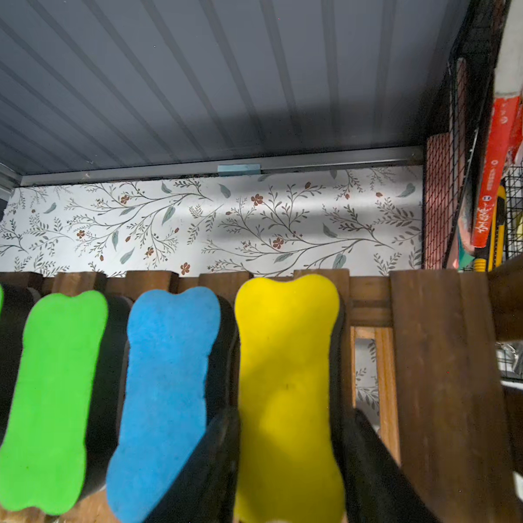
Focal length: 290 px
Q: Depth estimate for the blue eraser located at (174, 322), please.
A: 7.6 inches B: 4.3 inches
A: B
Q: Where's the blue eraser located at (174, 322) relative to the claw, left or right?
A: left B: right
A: A
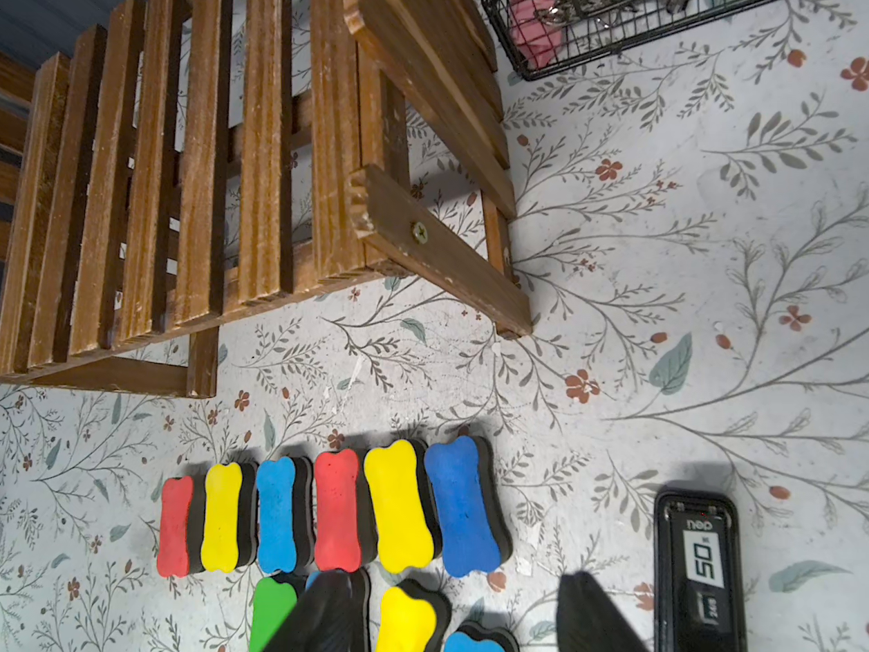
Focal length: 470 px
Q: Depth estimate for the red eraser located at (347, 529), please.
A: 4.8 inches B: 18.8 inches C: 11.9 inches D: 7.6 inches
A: C
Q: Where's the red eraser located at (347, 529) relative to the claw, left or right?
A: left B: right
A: A
